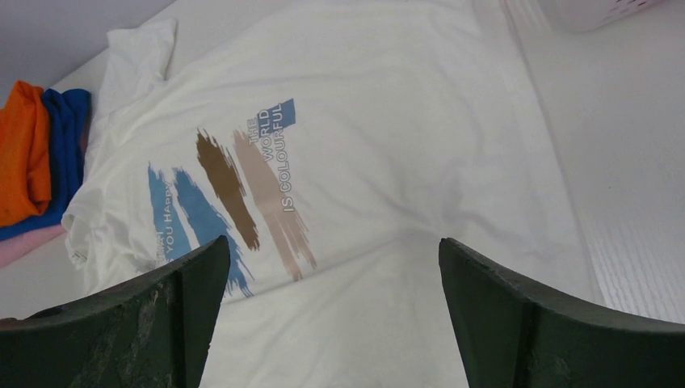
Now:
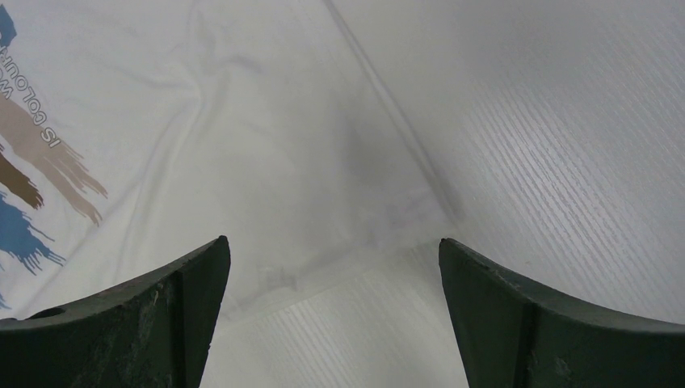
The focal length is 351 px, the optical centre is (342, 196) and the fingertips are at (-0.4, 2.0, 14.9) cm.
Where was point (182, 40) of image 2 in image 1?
[432, 184]
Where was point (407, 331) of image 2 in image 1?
out of view
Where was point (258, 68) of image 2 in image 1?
[494, 233]
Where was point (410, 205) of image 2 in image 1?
out of view
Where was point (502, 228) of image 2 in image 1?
out of view
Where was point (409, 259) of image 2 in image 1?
out of view
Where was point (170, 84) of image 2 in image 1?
[409, 211]
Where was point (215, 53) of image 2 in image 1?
[459, 206]
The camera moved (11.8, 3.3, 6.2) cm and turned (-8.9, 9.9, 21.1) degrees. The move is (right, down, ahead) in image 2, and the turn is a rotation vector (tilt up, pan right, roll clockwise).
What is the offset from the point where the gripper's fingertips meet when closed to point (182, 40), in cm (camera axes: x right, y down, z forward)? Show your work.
Same point in image 1: (432, 184)
Lens distortion: small
Corrected for the turn = (432, 184) rotated by (8.9, -9.9, -21.1) degrees = (352, 110)
Shift in x = 352 − 182 = 170 px
Pixels from centre = 352 − 342 = 10 px
Depth = (focal length × move right − pixels from centre × move ahead) / shift = (351 × 11.8 − 10 × 6.2) / 170 = (4141.8 − 62) / 170 = 4079.8 / 170 = 24.0 cm
Right of the camera ≈ -11.1 cm
Down from the camera ≈ -10.8 cm
From the fingertips = (right, down, depth) − fingertips = (-11.1, -10.8, 24.0) − (-0.4, 2.0, 14.9) = (-10.7, -12.8, 9.1) cm
Between the fingers? no
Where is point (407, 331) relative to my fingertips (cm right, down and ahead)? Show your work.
Same point in image 1: out of view, so can't triangulate
Depth by eye ≈ 20.7 cm
Right of the camera = (x − centre x) × depth / focal length = (407 − 342) × 20.7 / 351 = 3.8 cm
Down from the camera = (y − centre y) × depth / focal length = (331 − 196) × 20.7 / 351 = 8.0 cm
From the fingertips = (right, down, depth) − fingertips = (3.8, 8.0, 20.7) − (-0.4, 2.0, 14.9) = (4.2, 6.0, 5.8) cm
Between the fingers? no
